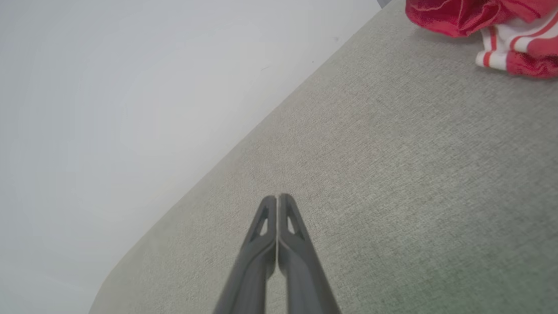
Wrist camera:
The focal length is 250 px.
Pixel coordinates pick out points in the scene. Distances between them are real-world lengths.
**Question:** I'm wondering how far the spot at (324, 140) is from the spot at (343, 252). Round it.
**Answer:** roughly 4 in

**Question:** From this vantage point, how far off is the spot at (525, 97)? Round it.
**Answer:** roughly 6 in

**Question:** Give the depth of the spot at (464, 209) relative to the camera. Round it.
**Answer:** roughly 5 in

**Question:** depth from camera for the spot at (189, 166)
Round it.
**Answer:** roughly 26 in

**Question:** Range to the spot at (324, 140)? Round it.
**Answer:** roughly 10 in

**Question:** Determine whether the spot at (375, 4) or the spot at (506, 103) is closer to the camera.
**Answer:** the spot at (506, 103)

